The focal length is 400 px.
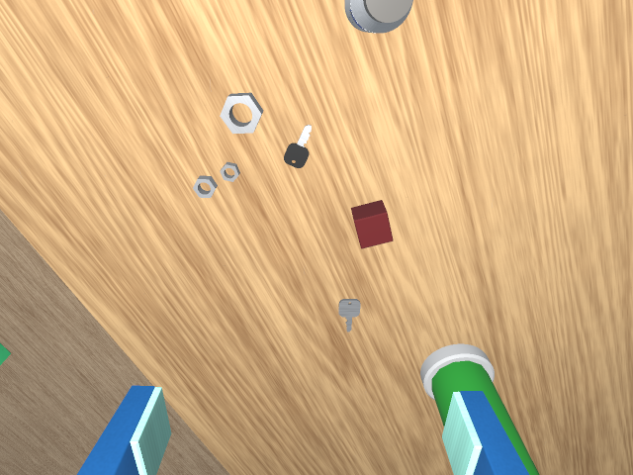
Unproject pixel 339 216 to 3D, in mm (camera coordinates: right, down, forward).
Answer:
(24, -22, 414)

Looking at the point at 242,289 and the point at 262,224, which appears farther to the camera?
the point at 242,289

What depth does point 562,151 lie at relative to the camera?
38.5cm

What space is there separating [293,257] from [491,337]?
272 mm

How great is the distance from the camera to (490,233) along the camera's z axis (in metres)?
0.425

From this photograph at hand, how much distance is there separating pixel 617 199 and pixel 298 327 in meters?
0.373

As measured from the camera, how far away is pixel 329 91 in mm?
356

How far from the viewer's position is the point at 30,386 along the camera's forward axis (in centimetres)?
147.1

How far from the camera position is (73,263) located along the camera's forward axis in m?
0.436

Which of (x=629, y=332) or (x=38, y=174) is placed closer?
(x=38, y=174)

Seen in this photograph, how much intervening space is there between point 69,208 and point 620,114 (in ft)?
1.786

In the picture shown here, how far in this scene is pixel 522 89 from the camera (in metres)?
0.357

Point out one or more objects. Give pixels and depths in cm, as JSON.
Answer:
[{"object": "key", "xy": [298, 149], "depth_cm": 37.7}, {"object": "nut", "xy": [230, 118], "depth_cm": 35.2}, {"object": "cube", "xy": [372, 224], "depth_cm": 38.2}]

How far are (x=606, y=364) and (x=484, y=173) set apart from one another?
1.112 ft

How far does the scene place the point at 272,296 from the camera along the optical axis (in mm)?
461

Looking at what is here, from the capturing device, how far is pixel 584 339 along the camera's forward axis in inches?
19.64

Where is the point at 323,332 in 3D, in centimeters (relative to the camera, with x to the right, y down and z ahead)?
(0.9, 11.6, 48.7)
